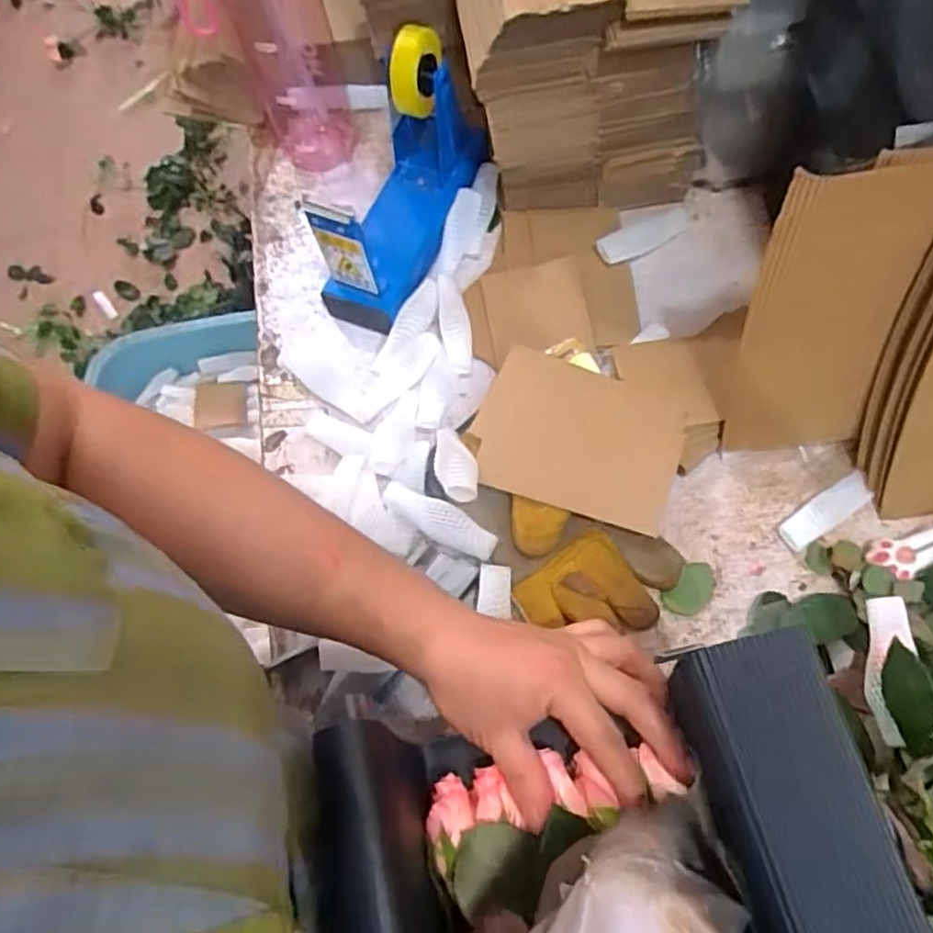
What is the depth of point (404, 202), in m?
0.487
